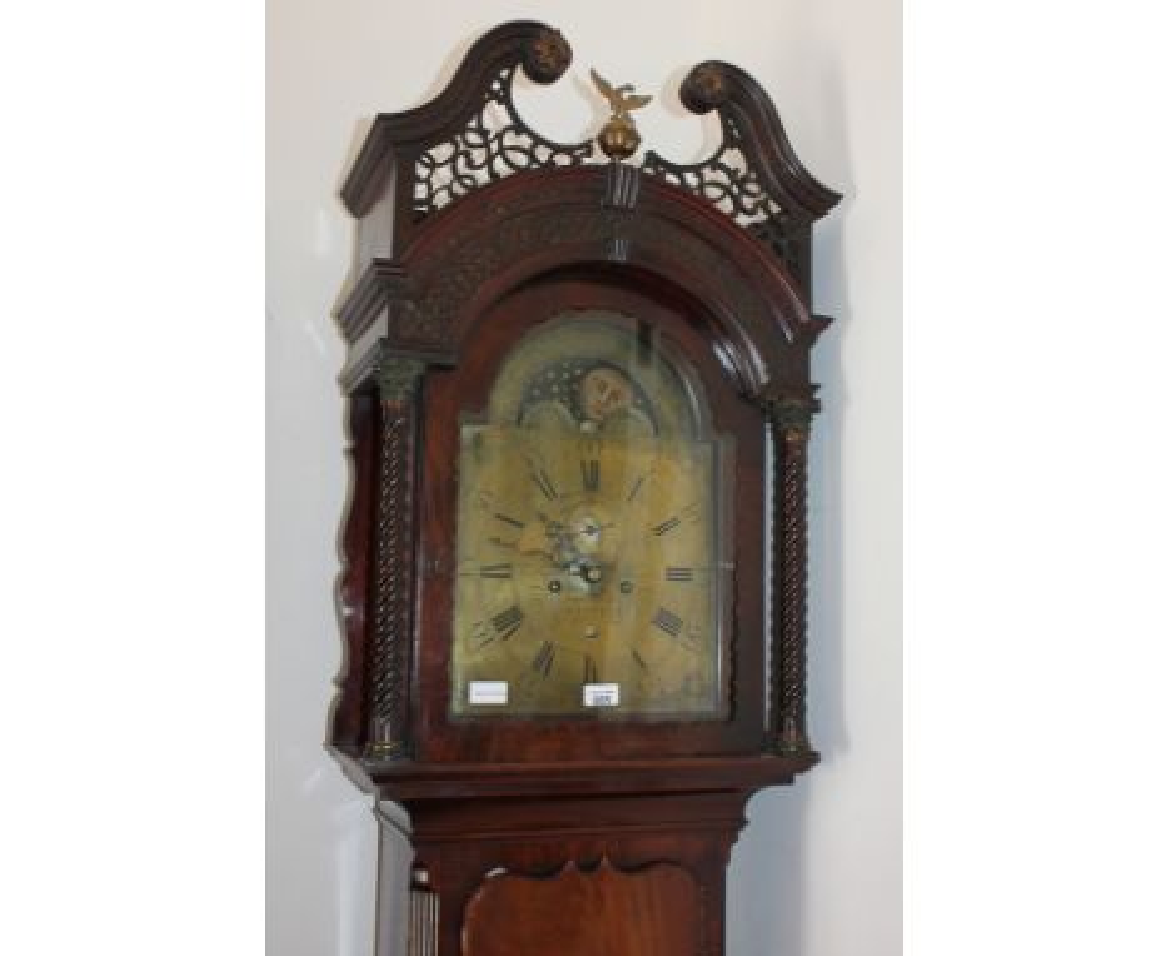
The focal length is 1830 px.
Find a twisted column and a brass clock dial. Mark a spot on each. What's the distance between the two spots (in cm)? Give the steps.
Twisted column: pixel (394, 556), depth ≈ 207.9 cm
Brass clock dial: pixel (586, 536), depth ≈ 216.9 cm
Gap across the image ≈ 22.0 cm
Depth gap = 216.9 - 207.9 = 9.0 cm
Distance = sqrt(gap across the image^2 + depth gap^2) = sqrt(22.0^2 + 9.0^2) = 23.8 cm
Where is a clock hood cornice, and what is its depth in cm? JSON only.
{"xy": [579, 241], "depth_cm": 214.8}
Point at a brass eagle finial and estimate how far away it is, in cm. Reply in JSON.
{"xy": [619, 121], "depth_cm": 218.4}
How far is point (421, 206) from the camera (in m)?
2.138
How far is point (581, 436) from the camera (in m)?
2.178
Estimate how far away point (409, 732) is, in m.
2.074
